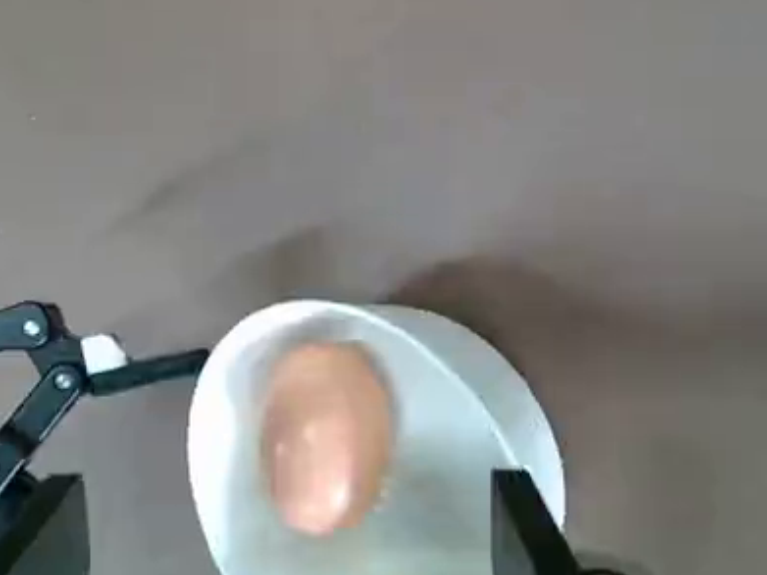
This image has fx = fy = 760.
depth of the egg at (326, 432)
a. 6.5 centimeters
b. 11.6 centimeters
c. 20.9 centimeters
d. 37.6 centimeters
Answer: c
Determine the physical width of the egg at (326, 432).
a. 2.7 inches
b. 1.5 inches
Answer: b
